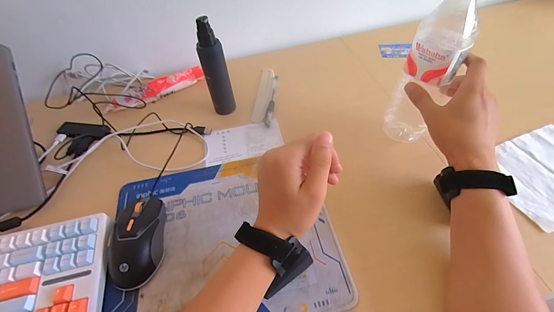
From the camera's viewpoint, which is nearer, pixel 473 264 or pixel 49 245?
pixel 473 264

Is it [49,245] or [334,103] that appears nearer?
[49,245]

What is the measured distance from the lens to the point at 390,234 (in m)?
0.37

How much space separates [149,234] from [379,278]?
0.28m

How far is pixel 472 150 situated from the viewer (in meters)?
0.32

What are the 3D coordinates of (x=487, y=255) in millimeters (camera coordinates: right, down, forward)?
(207, 98, 283)

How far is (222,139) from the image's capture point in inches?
19.92

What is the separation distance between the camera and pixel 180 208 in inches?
16.50

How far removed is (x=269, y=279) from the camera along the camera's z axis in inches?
11.25

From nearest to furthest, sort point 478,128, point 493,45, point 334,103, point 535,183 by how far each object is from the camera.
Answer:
point 478,128 → point 535,183 → point 334,103 → point 493,45

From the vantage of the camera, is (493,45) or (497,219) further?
(493,45)

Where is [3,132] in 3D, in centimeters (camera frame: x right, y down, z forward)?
(-63.3, -5.4, 66.7)

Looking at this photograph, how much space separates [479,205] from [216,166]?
0.35 metres

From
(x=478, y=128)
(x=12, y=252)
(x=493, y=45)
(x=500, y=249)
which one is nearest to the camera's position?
(x=500, y=249)

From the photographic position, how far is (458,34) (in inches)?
13.20

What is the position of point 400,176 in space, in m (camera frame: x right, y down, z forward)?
(0.182, 0.031, 0.425)

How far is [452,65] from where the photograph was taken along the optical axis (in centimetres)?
35.4

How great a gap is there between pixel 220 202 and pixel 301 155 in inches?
7.53

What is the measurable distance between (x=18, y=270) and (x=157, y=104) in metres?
0.35

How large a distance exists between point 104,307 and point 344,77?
55.5 centimetres

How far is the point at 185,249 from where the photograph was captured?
0.38m

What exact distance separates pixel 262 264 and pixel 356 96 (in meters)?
0.39

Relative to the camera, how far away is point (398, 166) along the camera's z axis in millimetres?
436
